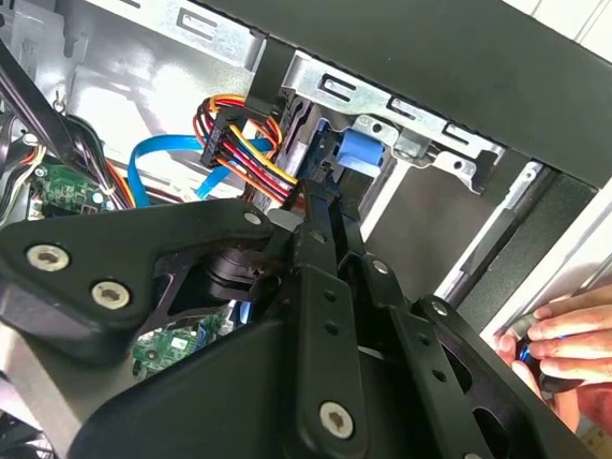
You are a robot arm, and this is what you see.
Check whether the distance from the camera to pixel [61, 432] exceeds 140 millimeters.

no

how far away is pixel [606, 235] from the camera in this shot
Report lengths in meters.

0.383 meters

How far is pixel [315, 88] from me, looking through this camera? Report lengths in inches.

5.5 inches

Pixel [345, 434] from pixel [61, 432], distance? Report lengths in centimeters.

4.2 centimeters

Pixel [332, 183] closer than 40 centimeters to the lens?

yes

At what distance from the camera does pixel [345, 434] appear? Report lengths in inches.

2.4 inches

